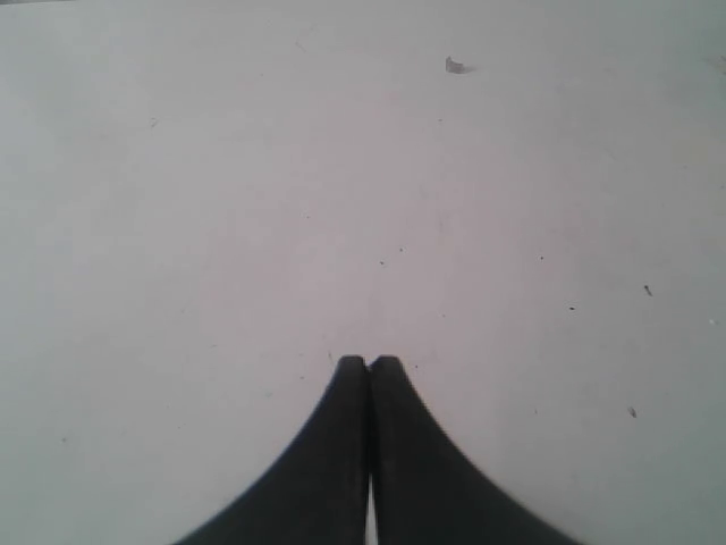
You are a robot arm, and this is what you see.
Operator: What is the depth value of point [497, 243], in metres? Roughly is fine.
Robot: 0.33
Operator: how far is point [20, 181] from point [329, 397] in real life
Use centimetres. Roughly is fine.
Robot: 42
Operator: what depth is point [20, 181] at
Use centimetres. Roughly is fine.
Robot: 43
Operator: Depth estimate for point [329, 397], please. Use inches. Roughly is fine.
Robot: 4
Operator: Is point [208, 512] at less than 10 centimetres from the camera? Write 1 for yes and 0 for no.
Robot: 0
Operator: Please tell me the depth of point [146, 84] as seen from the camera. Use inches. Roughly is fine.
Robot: 21
